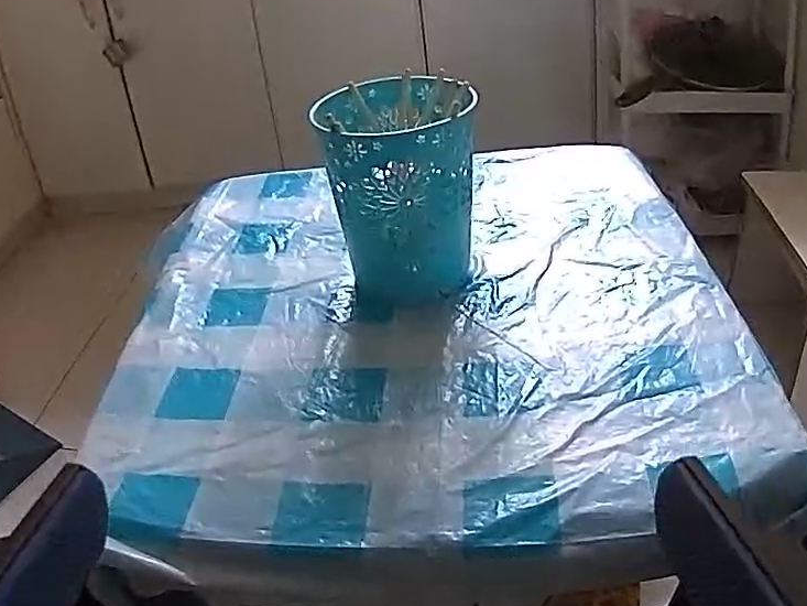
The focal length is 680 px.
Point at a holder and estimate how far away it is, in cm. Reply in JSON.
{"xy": [400, 205], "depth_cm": 50.1}
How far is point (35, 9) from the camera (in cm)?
143.6
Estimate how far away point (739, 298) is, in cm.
107.0
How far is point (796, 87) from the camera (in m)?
1.09
